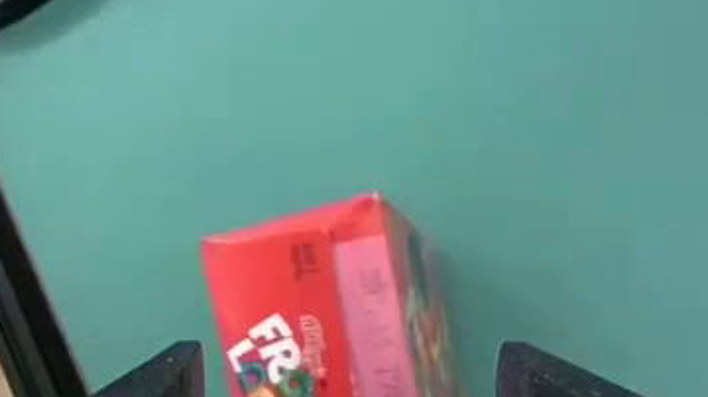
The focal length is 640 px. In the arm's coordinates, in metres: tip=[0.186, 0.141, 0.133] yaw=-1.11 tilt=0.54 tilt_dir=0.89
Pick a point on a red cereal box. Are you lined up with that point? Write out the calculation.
Red cereal box: at (337, 380)
Going straight down, the gripper lands at: (372, 364)
Error right in the image ~ -0.007 m
Error up in the image ~ -0.003 m
Image right, in the arm's axes = (cos(yaw), sin(yaw)) = (cos(-1.11), sin(-1.11)) = (0.445, -0.896)
Image up, in the arm's axes = (-sin(yaw), cos(yaw)) = (0.896, 0.445)
Move = error right * image right + error up * image up = -0.007 * (0.445, -0.896) + (-0.003) * (0.896, 0.445) = (-0.006, 0.005) m
Target = tip + move = (0.186, 0.141) + (-0.006, 0.005) = (0.180, 0.146) m
Distance to move = sqrt((-0.006)**2 + 0.005**2) = 0.008 m
Lined up (within 0.02 m)? 0.008 < 0.02, so yes
